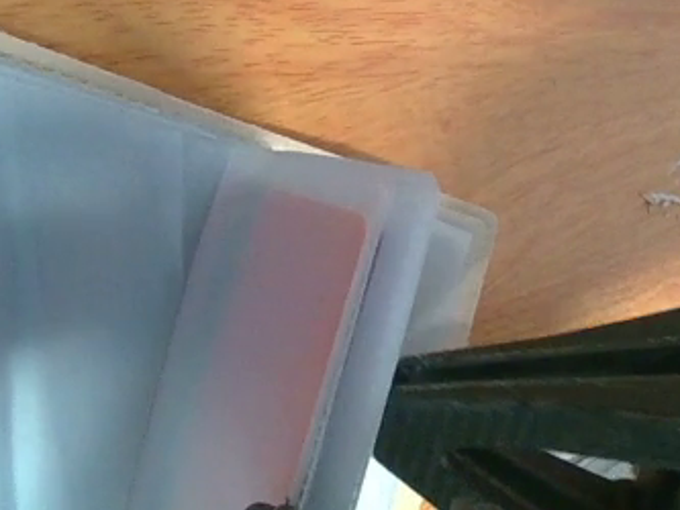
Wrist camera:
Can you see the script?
No.
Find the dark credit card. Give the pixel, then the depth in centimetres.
There isn't a dark credit card in this view.
